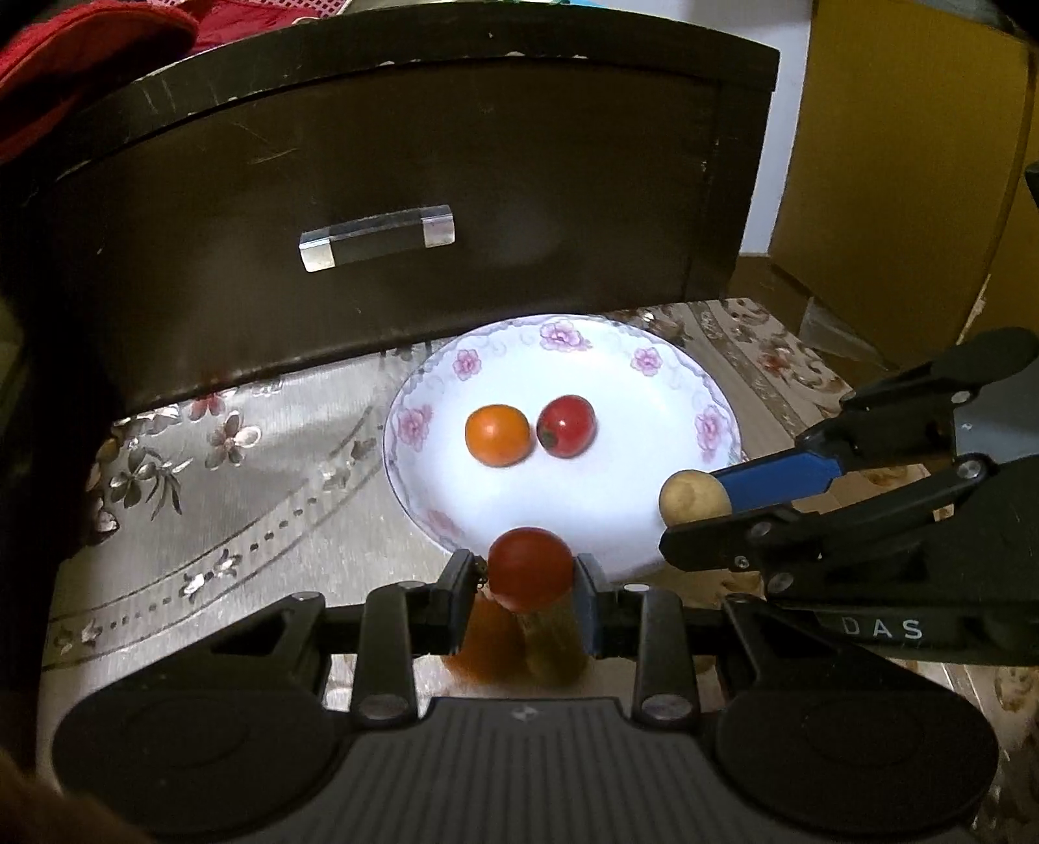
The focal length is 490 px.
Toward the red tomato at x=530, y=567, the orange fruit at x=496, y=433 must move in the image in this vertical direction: down.
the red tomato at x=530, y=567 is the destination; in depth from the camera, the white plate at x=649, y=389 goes closer
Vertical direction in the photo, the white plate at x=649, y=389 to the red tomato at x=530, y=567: down.
